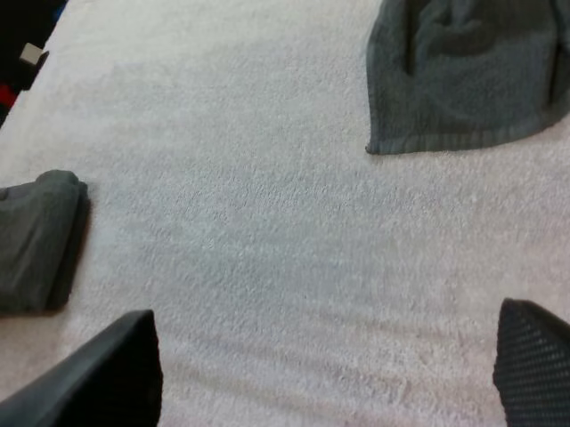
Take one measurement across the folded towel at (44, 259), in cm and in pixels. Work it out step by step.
Real size ≈ 14.6 cm
Opposite edges: (44, 173), (44, 310)
Size in the image = 310 - 173 = 137 px
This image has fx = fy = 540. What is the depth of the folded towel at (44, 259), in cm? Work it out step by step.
Depth = focal length * real size / size in the image = 540 * 14.6 / 137 = 57.5 cm
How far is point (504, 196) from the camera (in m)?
0.416
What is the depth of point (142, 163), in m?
0.617
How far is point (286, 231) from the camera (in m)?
0.489
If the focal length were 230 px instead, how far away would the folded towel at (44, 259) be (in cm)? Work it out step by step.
Depth = focal length * real size / size in the image = 230 * 14.6 / 137 = 24.5 cm
